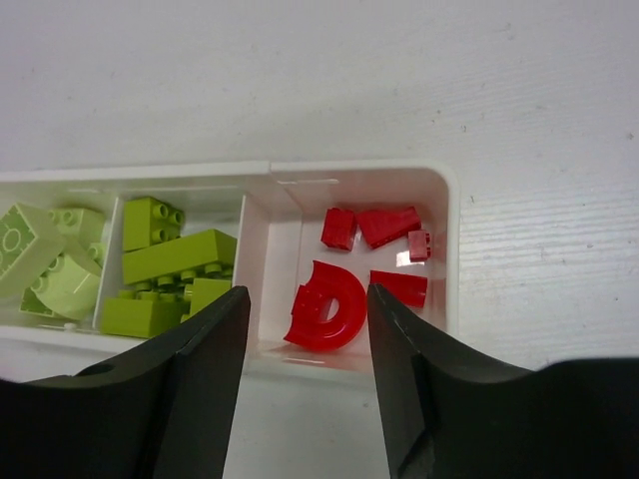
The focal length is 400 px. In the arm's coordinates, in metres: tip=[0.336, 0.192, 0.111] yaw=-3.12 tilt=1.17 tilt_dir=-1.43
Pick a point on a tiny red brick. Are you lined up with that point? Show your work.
Tiny red brick: at (340, 225)
Where the gripper would land, going straight down: (349, 312)
Error right in the image ≈ -0.003 m
Error up in the image ≈ 0.048 m
Image right, in the arm's axes = (cos(yaw), sin(yaw)) = (cos(-3.12), sin(-3.12)) = (-1.000, -0.022)
Image up, in the arm's axes = (-sin(yaw), cos(yaw)) = (0.022, -1.000)
Move = error right × image right + error up × image up = -0.003 × (-1.000, -0.022) + 0.048 × (0.022, -1.000) = (0.004, -0.048) m
Goal = tip + move = (0.336, 0.192) + (0.004, -0.048) = (0.340, 0.144) m
Distance to move = √(0.004² + (-0.048)²) = 0.048 m
Lined up (within 0.02 m)? 0.048 ≥ 0.02, so no
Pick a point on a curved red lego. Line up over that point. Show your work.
Curved red lego: at (314, 331)
Where the gripper would land, going straight down: (349, 312)
Error right in the image ≈ -0.019 m
Error up in the image ≈ -0.011 m
Image right, in the arm's axes = (cos(yaw), sin(yaw)) = (cos(-3.12), sin(-3.12)) = (-1.000, -0.022)
Image up, in the arm's axes = (-sin(yaw), cos(yaw)) = (0.022, -1.000)
Move = error right × image right + error up × image up = -0.019 × (-1.000, -0.022) + (-0.011) × (0.022, -1.000) = (0.019, 0.011) m
Goal = tip + move = (0.336, 0.192) + (0.019, 0.011) = (0.355, 0.203) m
Distance to move = √(0.019² + 0.011²) = 0.022 m
Lined up before the move (within 0.02 m)? 0.022 ≥ 0.02, so no
